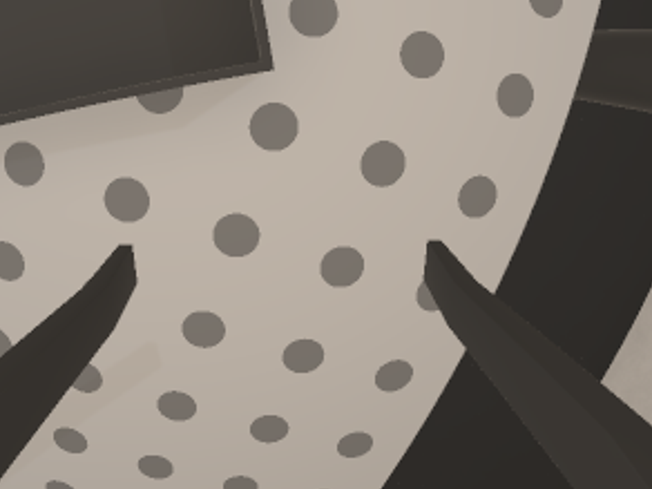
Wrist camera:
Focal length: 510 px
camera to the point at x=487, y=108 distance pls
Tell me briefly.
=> Maybe 208 mm.
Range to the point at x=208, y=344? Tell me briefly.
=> Looks like 227 mm.
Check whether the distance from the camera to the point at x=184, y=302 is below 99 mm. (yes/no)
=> no
